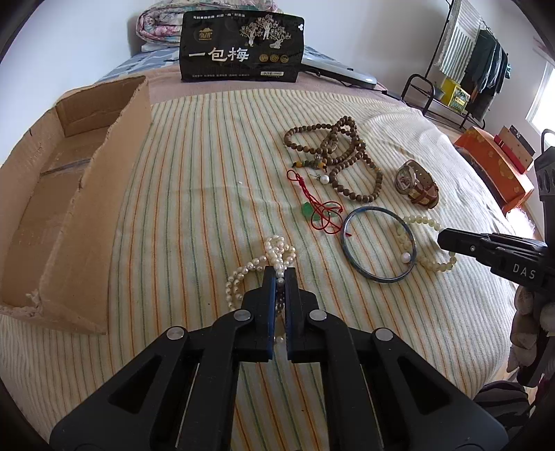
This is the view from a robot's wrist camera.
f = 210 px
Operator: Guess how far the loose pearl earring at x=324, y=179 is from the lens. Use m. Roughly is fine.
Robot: about 0.18 meters
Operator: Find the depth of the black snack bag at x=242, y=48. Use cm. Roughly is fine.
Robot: about 30 centimeters
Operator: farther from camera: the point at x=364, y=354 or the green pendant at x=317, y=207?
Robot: the green pendant at x=317, y=207
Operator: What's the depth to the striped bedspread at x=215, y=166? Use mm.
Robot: about 178 millimeters
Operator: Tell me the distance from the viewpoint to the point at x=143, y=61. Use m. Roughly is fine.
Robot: about 0.52 meters
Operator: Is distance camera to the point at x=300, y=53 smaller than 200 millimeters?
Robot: nope
